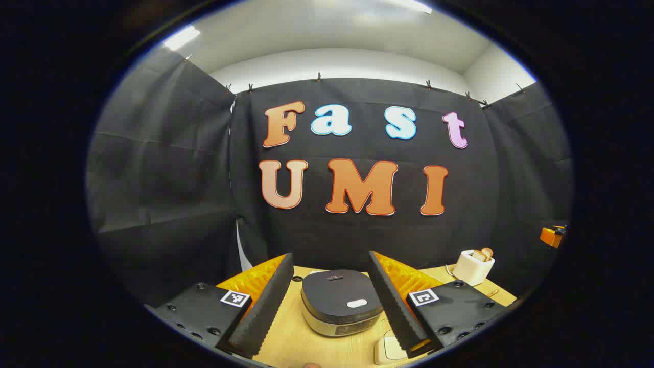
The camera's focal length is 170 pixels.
Is the spot at (242, 100) more than 200cm from where the picture was taken?
Answer:
No
what is distance of the spot at (347, 270) to the camera
Round it. Answer in a sentence.
Answer:
Along the camera's viewing axis, the spot at (347, 270) is 48cm out.
What's the distance from my viewpoint to the spot at (442, 103)? Round it. Answer in a sentence.
Answer:
The z-distance from the camera to the spot at (442, 103) is 75cm.
Report the depth value at the spot at (273, 117). Round it. Answer in a sentence.
Answer:
The spot at (273, 117) sits 93cm from the camera.
From this vantage point, how far off is the spot at (369, 145)? Round it. Answer in a sentence.
Answer:
The distance from the camera to the spot at (369, 145) comes out to 83cm.
So how far away from us is the spot at (223, 199) in this picture? Round it. Answer in a sentence.
Answer:
The spot at (223, 199) has a depth from the camera of 89cm.
does the spot at (227, 110) exceed 69cm in distance from the camera
Answer:
Yes
